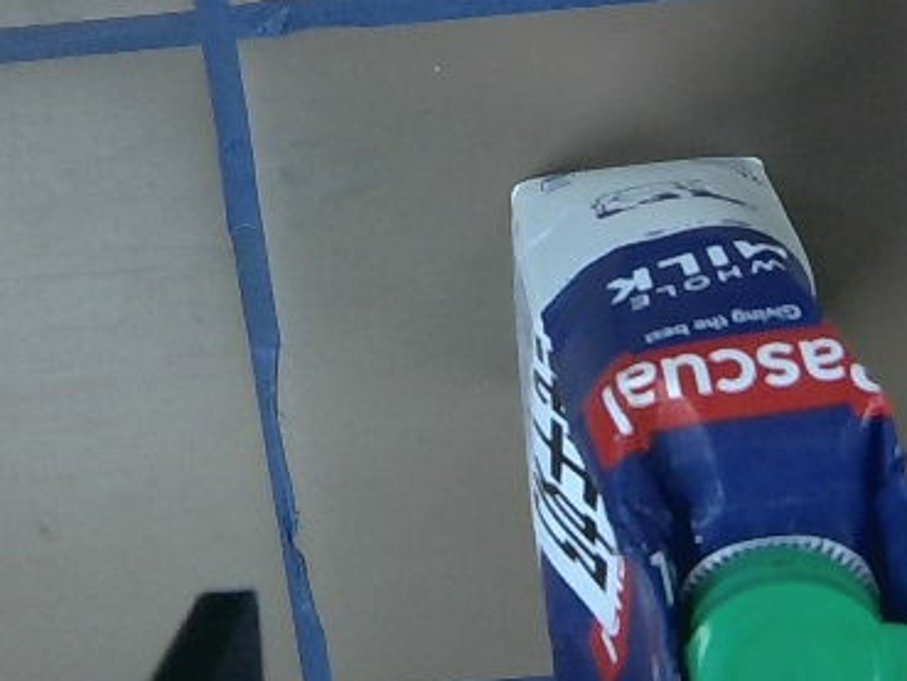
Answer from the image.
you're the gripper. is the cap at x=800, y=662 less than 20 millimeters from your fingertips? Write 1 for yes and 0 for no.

0

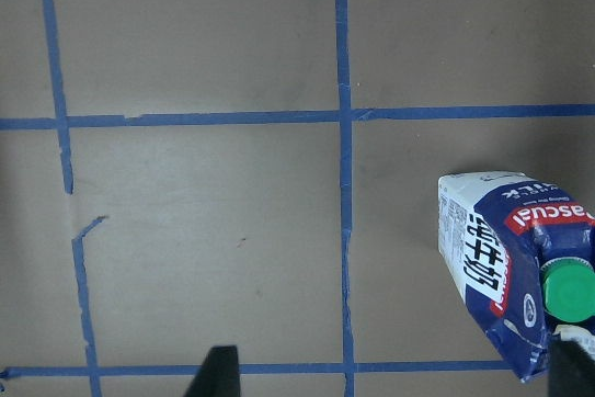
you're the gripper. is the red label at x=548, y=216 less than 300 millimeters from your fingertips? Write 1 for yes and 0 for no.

1

